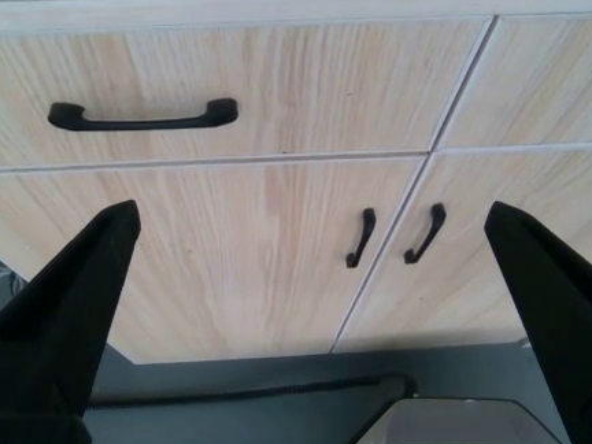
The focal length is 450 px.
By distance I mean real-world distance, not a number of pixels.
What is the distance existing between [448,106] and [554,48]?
72 mm

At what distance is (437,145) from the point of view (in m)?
0.383

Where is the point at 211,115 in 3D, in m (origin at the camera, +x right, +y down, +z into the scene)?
(-0.057, -0.072, 0.315)

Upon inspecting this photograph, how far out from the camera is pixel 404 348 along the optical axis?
3.387ft

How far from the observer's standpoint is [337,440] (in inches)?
37.94

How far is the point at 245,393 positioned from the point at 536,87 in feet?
2.815

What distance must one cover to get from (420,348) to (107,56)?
3.135 ft

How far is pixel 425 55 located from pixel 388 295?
45.0cm

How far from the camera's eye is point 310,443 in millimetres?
958

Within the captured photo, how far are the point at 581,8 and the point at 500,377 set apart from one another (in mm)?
953

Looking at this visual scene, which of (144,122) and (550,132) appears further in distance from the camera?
(550,132)

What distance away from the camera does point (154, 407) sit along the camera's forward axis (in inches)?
38.03

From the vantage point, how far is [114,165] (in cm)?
37.1

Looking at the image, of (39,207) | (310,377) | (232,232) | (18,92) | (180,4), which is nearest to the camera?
(180,4)

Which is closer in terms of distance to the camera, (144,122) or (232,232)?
(144,122)

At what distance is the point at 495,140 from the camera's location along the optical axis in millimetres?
385

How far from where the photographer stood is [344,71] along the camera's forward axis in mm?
305

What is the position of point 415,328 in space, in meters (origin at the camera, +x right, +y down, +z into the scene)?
(0.230, 0.203, 0.883)

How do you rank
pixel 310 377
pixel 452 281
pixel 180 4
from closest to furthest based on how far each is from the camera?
pixel 180 4 < pixel 452 281 < pixel 310 377

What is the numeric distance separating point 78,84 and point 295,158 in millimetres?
168

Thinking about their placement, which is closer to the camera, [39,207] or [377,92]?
[377,92]

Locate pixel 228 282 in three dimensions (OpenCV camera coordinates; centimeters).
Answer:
(-8.9, 8.0, 60.4)

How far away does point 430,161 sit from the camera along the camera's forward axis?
400mm
